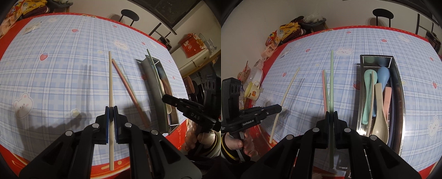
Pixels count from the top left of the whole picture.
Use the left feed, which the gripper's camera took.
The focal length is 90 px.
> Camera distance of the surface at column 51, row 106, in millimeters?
142 mm
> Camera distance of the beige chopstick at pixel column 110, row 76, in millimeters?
148 mm
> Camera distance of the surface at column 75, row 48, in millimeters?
217 mm
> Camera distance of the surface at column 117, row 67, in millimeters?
244 mm
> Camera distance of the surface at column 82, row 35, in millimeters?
250 mm
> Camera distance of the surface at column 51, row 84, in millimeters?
157 mm
